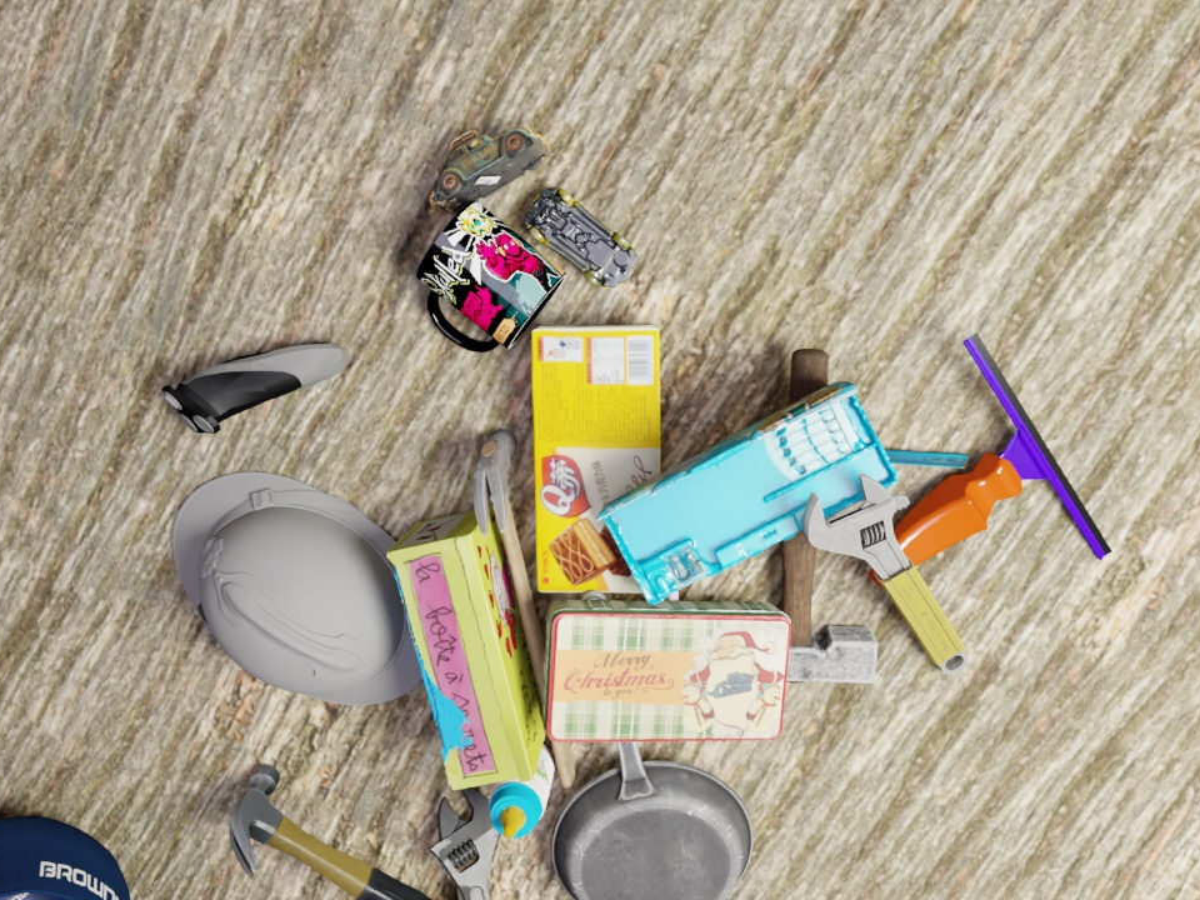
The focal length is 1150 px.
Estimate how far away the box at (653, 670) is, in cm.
96.4
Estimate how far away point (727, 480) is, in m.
0.847
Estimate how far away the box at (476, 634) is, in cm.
100.1
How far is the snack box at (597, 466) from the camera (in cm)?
99.7
